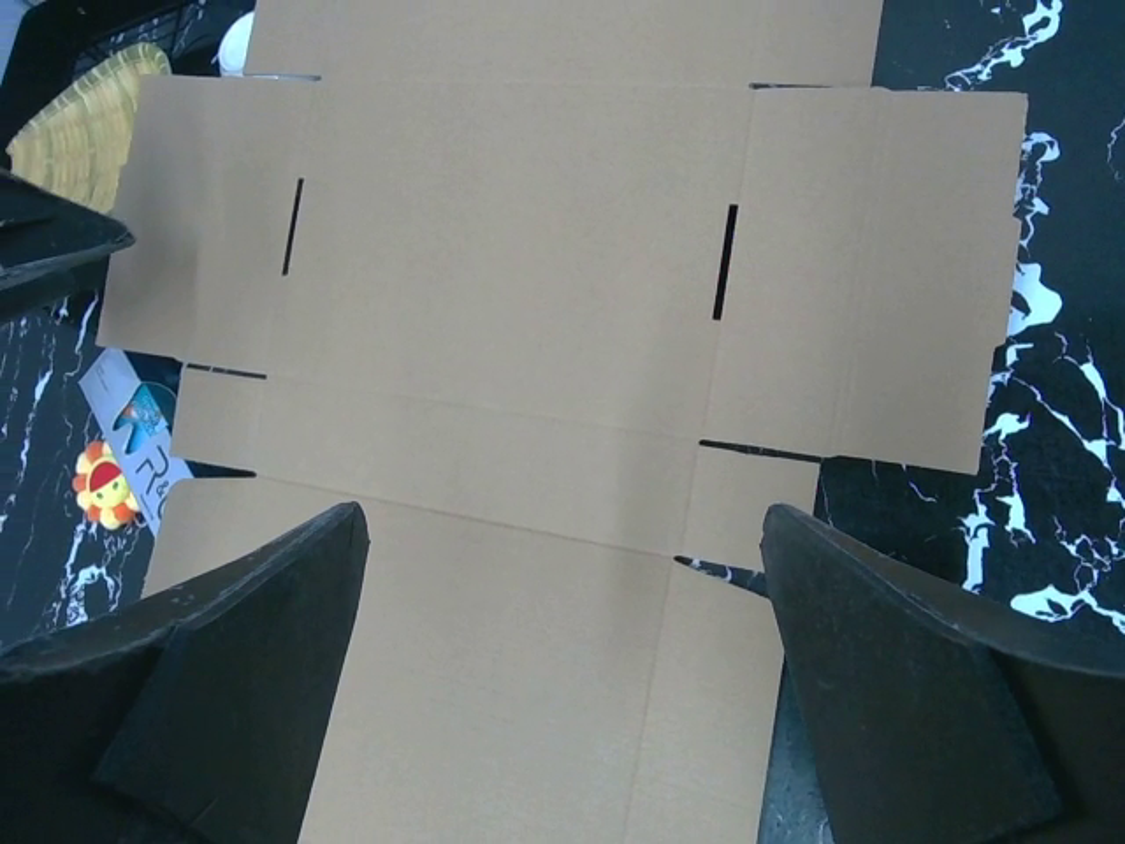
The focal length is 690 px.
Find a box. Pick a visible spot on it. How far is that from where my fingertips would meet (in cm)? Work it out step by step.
Where the fingertips would meet: pixel (561, 519), depth ≈ 14.9 cm
Box: pixel (466, 280), depth ≈ 38.0 cm
Forward = object depth − fingertip depth = 38.0 − 14.9 = 23.1 cm
Right of the fingertips ≈ -5.5 cm
Down from the fingertips ≈ -10.2 cm
Distance = √(forward² + right² + down²) = √(23.1² + (-5.5)² + (-10.2)²) = 25.8 cm
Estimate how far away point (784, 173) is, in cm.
35.3
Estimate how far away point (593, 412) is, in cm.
36.8
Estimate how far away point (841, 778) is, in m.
0.107
